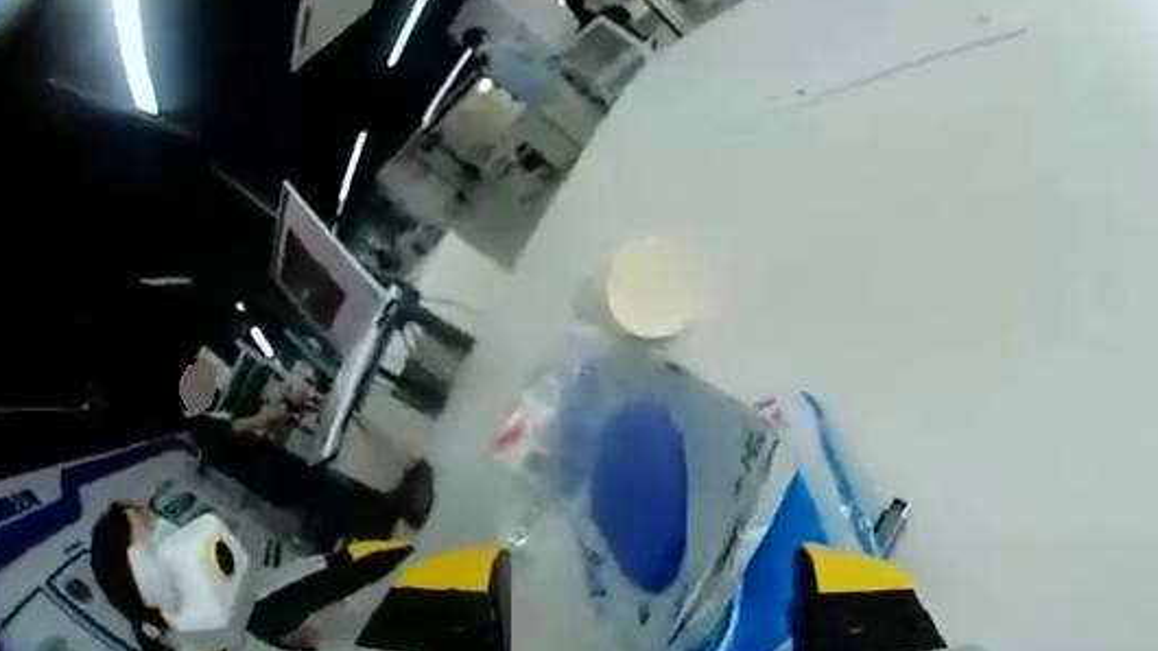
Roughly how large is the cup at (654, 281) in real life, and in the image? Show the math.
Real span: about 6.9 cm
Edges: (635, 242), (681, 334)
Span in pixels = sqrt((681 - 635)^2 + (334 - 242)^2) = 103 px
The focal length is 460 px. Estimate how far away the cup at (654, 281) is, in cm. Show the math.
Depth = focal length * real span / span in pixels = 460 * 6.9 / 103 = 30.8 cm
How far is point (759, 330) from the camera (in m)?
0.266
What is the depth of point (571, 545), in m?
0.281
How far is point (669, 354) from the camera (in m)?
0.316
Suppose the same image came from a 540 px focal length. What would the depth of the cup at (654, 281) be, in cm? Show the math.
Depth = focal length * real span / span in pixels = 540 * 6.9 / 103 = 36.2 cm
